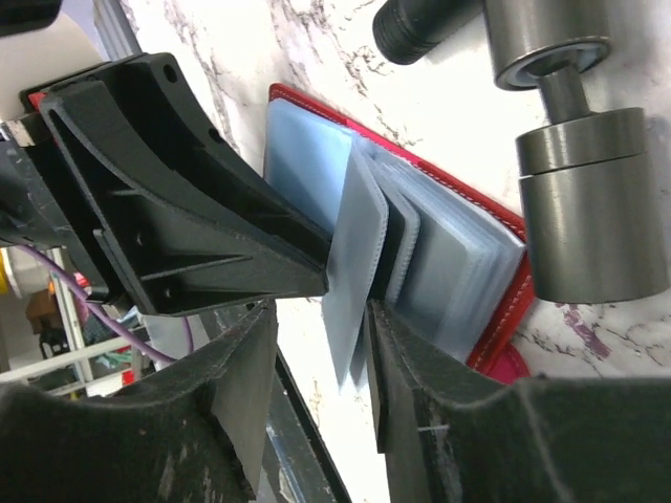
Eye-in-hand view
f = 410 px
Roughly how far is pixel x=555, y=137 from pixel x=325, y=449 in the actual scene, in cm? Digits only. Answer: 25.7
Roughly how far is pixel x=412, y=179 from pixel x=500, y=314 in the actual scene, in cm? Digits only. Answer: 5.4
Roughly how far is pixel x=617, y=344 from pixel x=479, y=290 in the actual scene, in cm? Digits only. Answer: 3.8
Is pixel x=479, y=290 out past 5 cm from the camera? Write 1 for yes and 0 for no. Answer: 1
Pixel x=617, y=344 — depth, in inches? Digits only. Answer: 4.4
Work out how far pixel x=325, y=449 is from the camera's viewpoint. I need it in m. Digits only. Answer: 0.281
